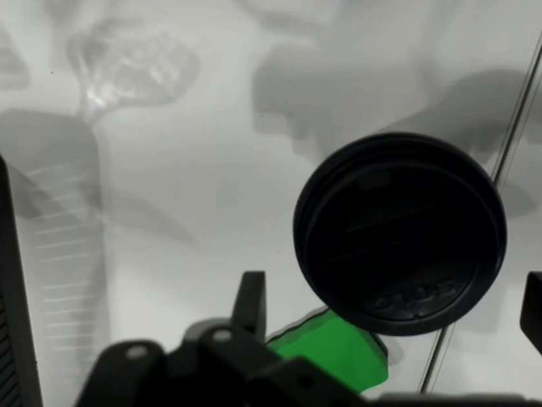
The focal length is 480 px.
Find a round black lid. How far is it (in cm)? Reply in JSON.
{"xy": [399, 214], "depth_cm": 16.6}
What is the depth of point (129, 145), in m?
0.275
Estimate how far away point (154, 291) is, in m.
0.313
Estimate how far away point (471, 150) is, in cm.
25.7
